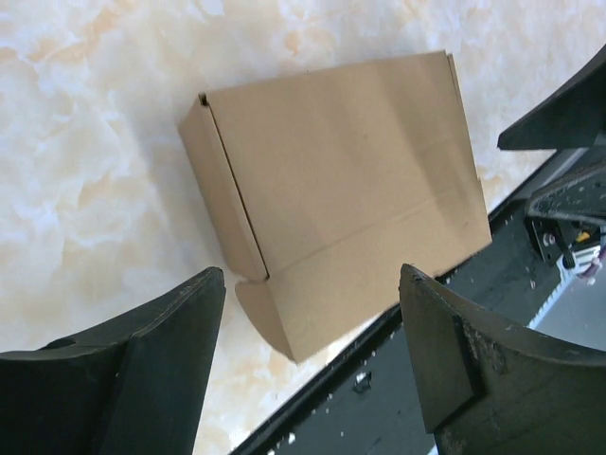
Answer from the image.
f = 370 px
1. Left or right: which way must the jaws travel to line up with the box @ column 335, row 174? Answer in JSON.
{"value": "right"}
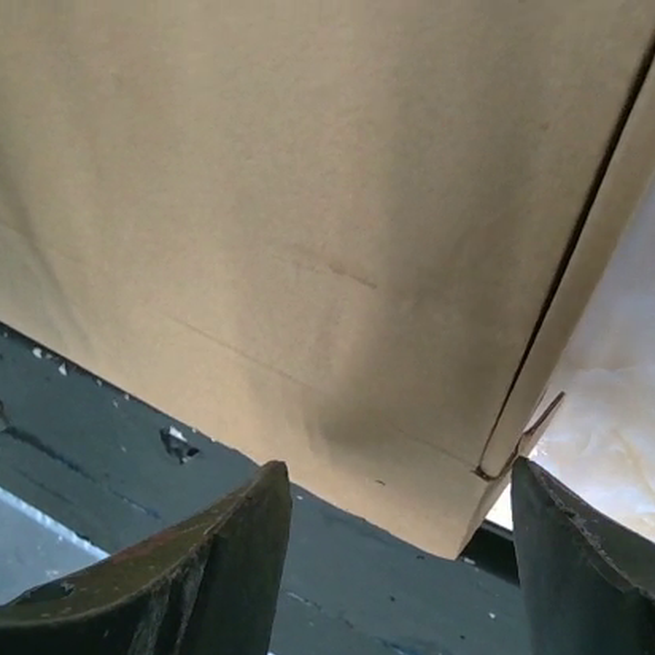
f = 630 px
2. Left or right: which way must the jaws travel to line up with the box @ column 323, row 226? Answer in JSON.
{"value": "left"}
